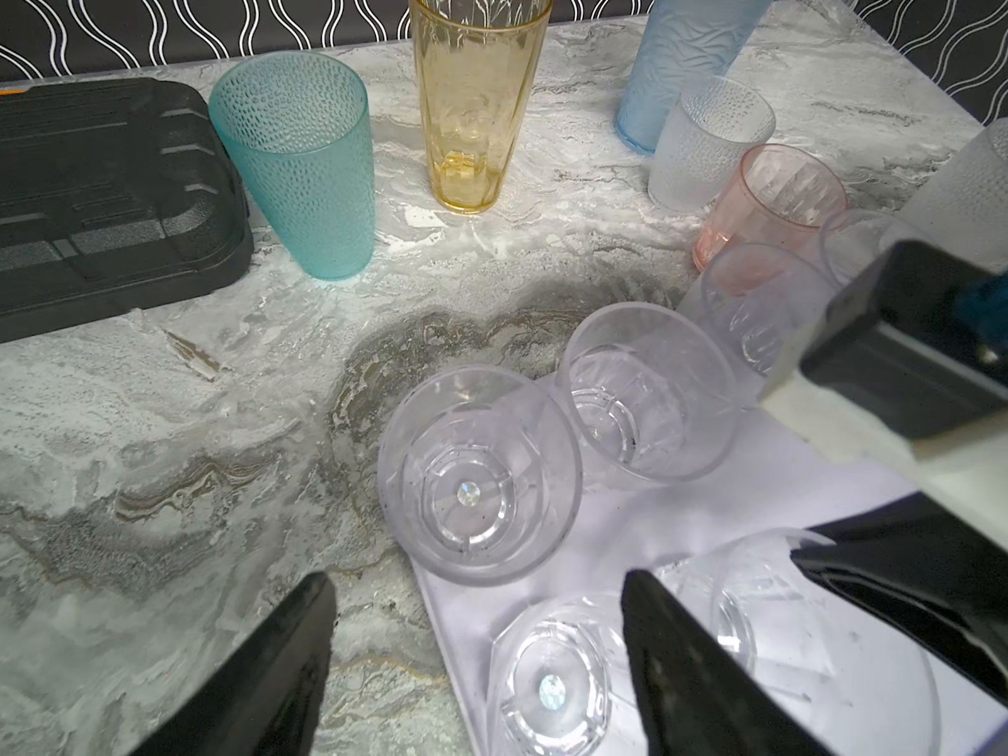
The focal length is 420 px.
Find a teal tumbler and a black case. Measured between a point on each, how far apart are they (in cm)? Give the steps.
Teal tumbler: pixel (291, 101), depth ≈ 25.1 cm
Black case: pixel (68, 206), depth ≈ 23.6 cm
Difference across the image ≈ 13.4 cm
Depth difference = 25.1 − 23.6 = 1.5 cm
Straight-line distance = √(difference across the image² + depth difference²) = √(13.4² + 1.5²) = 13.5 cm
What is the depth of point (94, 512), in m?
0.233
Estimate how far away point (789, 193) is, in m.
0.315
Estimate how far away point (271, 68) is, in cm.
23.8
